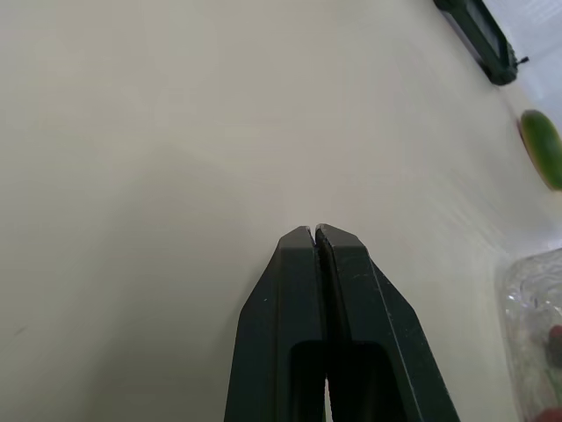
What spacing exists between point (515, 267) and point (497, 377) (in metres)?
0.107

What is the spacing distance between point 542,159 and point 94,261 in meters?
0.589

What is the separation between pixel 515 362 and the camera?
0.691ft

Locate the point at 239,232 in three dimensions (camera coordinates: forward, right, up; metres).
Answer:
(0.110, -0.014, -0.008)

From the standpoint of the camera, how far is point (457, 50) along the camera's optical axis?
44.6 centimetres

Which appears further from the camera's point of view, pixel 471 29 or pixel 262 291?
pixel 471 29

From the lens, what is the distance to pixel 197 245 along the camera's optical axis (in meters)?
0.100

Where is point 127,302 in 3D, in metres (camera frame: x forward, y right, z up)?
(0.084, -0.038, -0.023)

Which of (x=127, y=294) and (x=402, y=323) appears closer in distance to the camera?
(x=402, y=323)

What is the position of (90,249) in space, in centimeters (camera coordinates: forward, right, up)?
(8.4, -4.7, -1.0)

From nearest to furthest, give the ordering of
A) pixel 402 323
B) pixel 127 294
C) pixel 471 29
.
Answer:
pixel 402 323 → pixel 127 294 → pixel 471 29

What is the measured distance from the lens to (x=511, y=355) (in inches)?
8.32

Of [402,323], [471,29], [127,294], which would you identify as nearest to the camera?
[402,323]

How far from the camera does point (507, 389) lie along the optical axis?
0.194 meters

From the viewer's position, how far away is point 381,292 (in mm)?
65

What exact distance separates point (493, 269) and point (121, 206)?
0.809 feet

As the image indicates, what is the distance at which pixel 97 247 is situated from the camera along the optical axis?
8.5 centimetres

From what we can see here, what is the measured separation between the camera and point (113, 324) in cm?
8.0

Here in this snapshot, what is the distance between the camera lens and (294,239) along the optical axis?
8.2cm

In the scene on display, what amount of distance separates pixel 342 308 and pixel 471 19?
549 millimetres

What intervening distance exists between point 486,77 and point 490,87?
19mm
